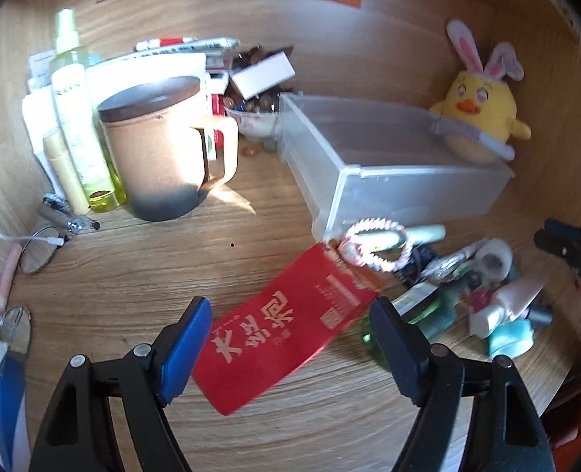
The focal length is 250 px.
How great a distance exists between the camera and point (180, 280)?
17.2cm

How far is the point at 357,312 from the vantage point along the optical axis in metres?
0.142

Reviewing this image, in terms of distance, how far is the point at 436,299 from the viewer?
130 millimetres

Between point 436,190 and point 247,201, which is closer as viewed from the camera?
point 436,190

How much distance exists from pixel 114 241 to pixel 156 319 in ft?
0.312

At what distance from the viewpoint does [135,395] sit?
4.8 centimetres

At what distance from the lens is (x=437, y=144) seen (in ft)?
1.066

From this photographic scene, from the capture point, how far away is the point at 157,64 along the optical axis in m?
0.159

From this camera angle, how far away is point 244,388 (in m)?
0.123

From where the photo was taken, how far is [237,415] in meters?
0.114

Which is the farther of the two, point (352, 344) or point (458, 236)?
point (458, 236)

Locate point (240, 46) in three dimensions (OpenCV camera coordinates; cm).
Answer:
(-7.1, -26.6, 27.0)

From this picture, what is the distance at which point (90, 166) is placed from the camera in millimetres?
170

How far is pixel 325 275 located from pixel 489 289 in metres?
0.154

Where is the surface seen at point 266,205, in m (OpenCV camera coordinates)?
(-0.023, -0.028, 0.233)

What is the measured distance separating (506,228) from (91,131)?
488mm

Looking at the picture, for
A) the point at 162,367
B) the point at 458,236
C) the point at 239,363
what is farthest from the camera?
the point at 458,236

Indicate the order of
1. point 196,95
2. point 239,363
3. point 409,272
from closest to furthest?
point 239,363
point 196,95
point 409,272

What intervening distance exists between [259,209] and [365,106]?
0.618ft

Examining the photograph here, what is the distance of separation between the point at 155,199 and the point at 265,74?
19.3 cm

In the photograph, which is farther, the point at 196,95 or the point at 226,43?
the point at 226,43

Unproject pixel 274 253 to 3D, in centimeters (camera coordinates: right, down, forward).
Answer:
(-1.3, 1.4, 19.6)

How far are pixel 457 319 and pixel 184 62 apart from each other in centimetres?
32.0
